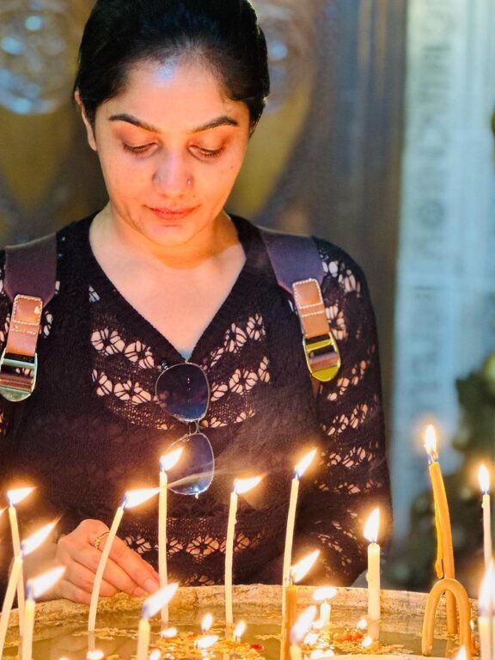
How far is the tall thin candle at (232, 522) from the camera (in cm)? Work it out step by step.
Edge pixels: (260, 475), (228, 632)
True size ≈ 14.2 cm
Apparent size = √((260 − 228)² + (632 − 475)²) = 160 px
Focal length ≈ 2250 px
Depth = focal length × true size ÷ apparent size = 2250 × 14.2 ÷ 160 = 199.7 cm
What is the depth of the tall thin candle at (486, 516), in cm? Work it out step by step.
Edge pixels: (483, 463), (487, 568)
True size ≈ 8.8 cm
Apparent size = √((487 − 483)² + (568 − 463)²) = 105 px
Depth = focal length × true size ÷ apparent size = 2250 × 8.8 ÷ 105 = 188.6 cm
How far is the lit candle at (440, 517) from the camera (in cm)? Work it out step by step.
Edge pixels: (431, 424), (451, 636)
True size ≈ 18.3 cm
Apparent size = √((451 − 431)² + (636 − 424)²) = 213 px
Depth = focal length × true size ÷ apparent size = 2250 × 18.3 ÷ 213 = 193.3 cm
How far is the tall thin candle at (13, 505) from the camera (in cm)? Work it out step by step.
Edge pixels: (30, 486), (21, 612)
True size ≈ 10.7 cm
Apparent size = √((30 − 21)² + (612 − 486)²) = 126 px
Depth = focal length × true size ÷ apparent size = 2250 × 10.7 ÷ 126 = 191.1 cm
